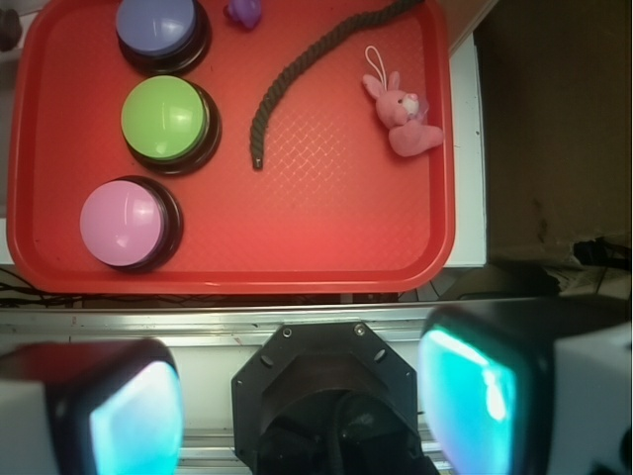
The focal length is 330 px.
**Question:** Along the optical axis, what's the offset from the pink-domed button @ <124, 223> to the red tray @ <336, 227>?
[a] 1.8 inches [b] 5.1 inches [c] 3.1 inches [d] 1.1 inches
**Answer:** a

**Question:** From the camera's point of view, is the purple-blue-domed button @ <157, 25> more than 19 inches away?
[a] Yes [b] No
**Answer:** b

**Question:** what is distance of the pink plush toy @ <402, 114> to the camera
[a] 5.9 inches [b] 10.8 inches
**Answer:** b

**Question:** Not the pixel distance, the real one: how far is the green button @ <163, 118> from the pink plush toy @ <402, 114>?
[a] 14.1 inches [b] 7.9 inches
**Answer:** b

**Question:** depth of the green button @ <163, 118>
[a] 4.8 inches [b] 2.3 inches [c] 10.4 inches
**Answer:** c

